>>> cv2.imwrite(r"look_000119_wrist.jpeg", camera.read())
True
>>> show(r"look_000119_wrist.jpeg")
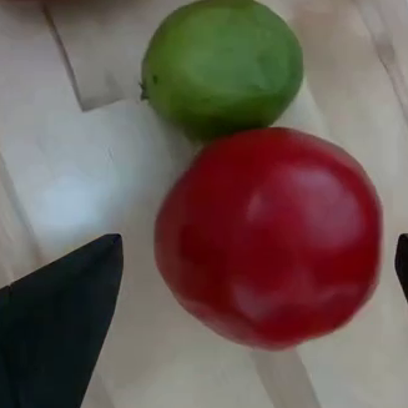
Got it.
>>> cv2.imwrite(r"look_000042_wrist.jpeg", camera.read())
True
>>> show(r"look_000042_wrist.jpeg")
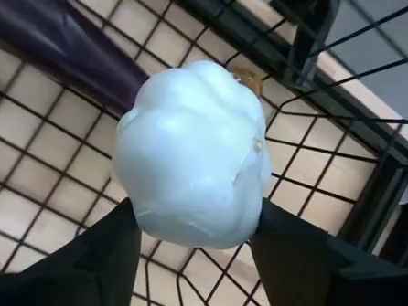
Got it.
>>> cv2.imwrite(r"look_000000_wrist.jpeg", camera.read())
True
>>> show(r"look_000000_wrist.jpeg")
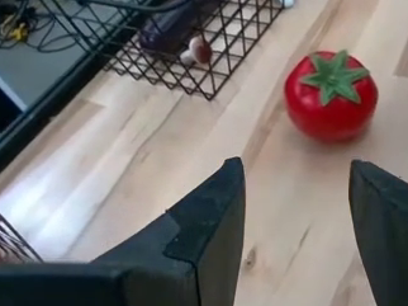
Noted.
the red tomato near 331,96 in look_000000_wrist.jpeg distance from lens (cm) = 28.7
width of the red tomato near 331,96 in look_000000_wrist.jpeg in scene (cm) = 6.6
